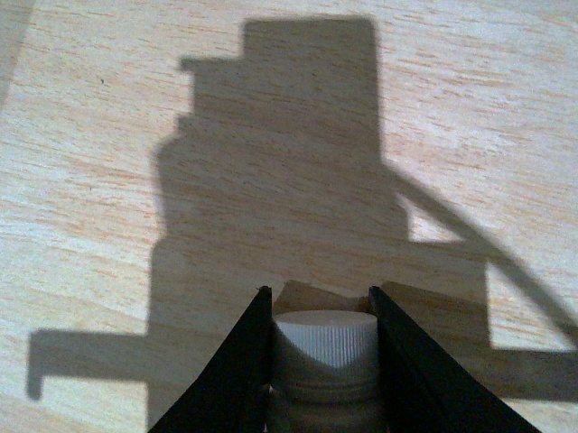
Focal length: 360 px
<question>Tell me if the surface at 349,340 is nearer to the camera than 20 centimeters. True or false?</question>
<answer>true</answer>
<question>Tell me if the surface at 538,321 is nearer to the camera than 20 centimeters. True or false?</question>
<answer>true</answer>
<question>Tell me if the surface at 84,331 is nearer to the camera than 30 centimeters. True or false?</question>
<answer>true</answer>
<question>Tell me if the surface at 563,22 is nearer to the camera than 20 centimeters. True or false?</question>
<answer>true</answer>
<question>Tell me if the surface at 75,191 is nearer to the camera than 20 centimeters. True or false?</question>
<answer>true</answer>
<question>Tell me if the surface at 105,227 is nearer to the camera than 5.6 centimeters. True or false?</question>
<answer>false</answer>
